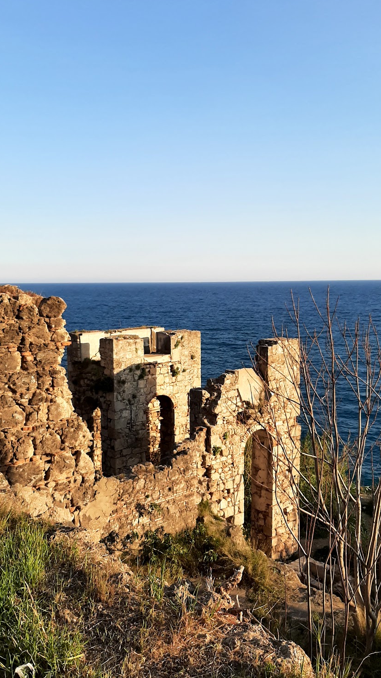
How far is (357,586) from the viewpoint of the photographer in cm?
555

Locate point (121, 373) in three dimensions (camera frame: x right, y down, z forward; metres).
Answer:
(-1.80, 0.92, 12.84)

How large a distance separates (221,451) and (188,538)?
213 centimetres

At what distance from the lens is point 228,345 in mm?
51448

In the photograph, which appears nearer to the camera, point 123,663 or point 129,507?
point 123,663

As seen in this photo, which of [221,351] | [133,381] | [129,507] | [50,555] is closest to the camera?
[50,555]

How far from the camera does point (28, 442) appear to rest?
7634mm

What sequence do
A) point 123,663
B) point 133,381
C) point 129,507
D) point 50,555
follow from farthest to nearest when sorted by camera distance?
point 133,381, point 129,507, point 50,555, point 123,663

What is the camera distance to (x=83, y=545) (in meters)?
5.40

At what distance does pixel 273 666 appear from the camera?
384cm

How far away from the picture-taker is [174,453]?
10.1 metres

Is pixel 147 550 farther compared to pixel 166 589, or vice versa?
pixel 147 550

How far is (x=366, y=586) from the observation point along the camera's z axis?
569 centimetres

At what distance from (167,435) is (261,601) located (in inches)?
333

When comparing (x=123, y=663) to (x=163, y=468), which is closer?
(x=123, y=663)

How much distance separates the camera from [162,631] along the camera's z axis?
4135mm

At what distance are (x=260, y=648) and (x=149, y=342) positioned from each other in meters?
12.8

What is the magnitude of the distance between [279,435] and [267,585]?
4.72 metres

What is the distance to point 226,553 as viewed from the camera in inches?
373

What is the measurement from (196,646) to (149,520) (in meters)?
5.27

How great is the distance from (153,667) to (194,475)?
6.58 m

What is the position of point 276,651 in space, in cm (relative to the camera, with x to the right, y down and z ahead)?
(73, 265, 416)

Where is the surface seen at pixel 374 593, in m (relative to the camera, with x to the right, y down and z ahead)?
(2.95, 4.08, 7.86)
